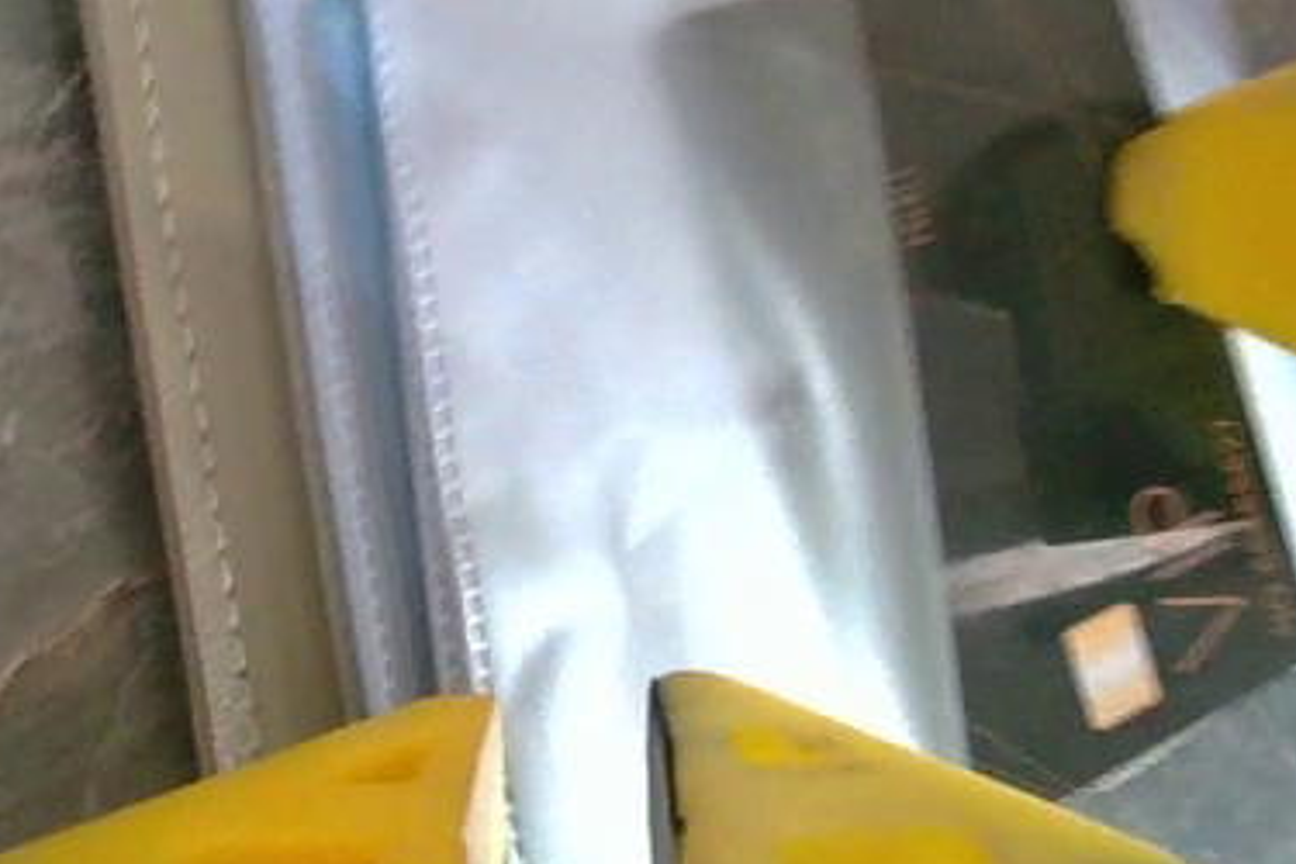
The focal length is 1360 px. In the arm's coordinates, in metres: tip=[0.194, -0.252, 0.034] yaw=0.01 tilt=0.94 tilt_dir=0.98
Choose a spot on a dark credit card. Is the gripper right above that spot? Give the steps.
Dark credit card: pixel (1028, 316)
Where the gripper would land: (395, 734)
Offset right in the picture ≈ 0.057 m
Offset up in the picture ≈ 0.038 m
Picture right, in the arm's axes = (cos(yaw), sin(yaw)) = (cos(0.01), sin(0.01)) = (1.000, 0.010)
Picture up, in the arm's axes = (-sin(yaw), cos(yaw)) = (-0.010, 1.000)
Move = offset right * picture right + offset up * picture up = 0.057 * (1.000, 0.010) + 0.038 * (-0.010, 1.000) = (0.057, 0.039) m
Goal = tip + move = (0.194, -0.252) + (0.057, 0.039) = (0.251, -0.213) m
Distance to move = sqrt(0.057^2 + 0.039^2) = 0.069 m
Lined up (within 0.02 m)? 0.069 >= 0.02, so no
